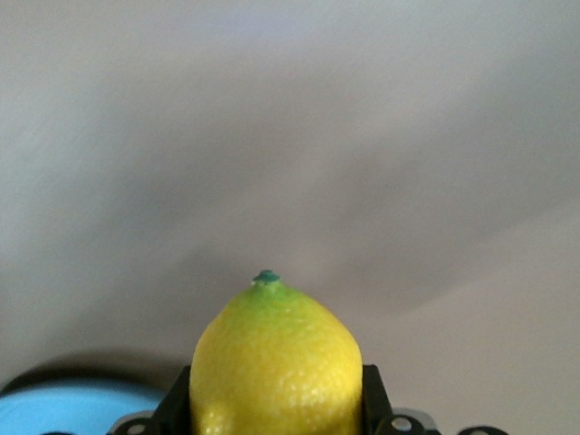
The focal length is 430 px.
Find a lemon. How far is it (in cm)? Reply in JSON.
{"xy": [275, 381], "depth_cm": 11.9}
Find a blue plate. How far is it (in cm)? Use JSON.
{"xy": [80, 407], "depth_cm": 25.9}
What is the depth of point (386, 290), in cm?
24.5
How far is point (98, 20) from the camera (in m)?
0.185
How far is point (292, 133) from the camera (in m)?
0.207
